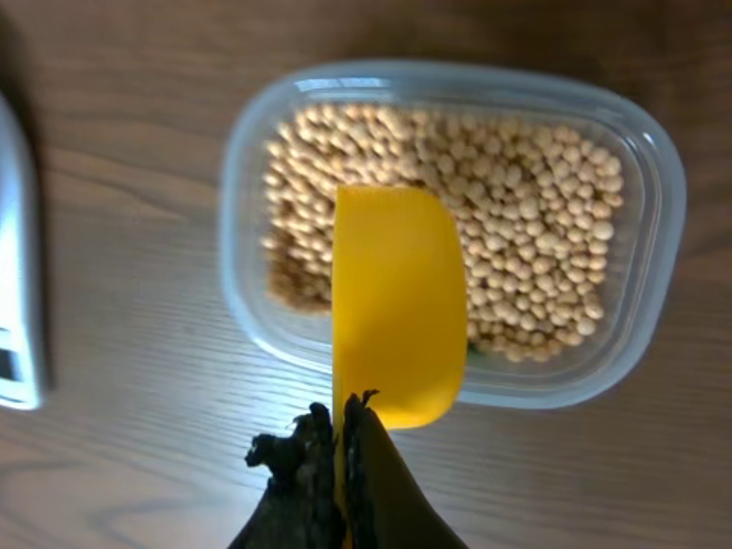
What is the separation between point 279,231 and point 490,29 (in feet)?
0.436

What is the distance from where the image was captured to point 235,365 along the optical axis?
11.40 inches

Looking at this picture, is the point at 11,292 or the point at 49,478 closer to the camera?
the point at 11,292

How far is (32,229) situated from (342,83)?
0.217 m

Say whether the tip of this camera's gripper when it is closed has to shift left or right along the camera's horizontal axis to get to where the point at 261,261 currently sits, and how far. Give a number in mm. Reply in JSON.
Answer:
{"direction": "left", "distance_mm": 36}

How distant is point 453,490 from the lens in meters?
0.289

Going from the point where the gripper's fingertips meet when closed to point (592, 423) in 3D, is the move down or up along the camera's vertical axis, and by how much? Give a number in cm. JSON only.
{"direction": "down", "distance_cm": 4.3}

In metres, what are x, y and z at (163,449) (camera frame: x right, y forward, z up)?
(-0.132, 0.313, -0.114)

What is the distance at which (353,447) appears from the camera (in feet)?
0.258

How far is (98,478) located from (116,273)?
0.152 m

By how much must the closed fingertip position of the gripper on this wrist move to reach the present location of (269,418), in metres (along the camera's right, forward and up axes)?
(-0.050, 0.201, -0.053)

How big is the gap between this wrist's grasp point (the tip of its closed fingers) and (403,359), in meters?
0.030

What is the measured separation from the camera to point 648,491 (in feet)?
0.890

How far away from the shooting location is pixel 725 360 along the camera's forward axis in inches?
9.83

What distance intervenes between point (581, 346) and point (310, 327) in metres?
0.107

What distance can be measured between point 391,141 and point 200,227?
0.427 ft

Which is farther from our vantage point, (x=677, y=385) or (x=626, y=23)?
(x=677, y=385)

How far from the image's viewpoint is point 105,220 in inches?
10.98

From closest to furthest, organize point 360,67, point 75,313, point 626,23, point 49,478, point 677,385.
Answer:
point 360,67
point 626,23
point 677,385
point 75,313
point 49,478

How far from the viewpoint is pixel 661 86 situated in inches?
8.88

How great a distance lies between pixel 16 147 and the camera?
25.9 centimetres

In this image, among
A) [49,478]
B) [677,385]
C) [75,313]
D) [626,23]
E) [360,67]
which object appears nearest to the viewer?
[360,67]

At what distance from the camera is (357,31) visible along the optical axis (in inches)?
9.29

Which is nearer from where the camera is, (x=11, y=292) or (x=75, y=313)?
(x=11, y=292)

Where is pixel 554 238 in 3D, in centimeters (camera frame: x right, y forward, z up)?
(7.3, 20.1, 1.4)

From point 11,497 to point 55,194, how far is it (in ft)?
0.782

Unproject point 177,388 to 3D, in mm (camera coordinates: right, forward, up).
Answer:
(-118, 300, -71)
